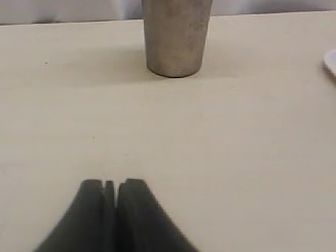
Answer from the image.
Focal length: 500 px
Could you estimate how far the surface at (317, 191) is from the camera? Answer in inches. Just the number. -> 15.8
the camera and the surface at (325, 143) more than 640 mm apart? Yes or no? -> no
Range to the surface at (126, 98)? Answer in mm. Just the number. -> 507
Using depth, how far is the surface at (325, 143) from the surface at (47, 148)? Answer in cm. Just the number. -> 24.0
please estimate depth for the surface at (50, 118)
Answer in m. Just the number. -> 0.472
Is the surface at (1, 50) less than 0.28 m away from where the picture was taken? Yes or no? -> no
